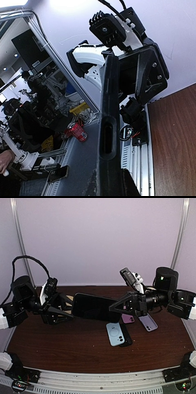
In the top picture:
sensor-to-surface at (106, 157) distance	7 cm
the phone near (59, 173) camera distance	67 cm
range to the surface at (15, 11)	50 cm
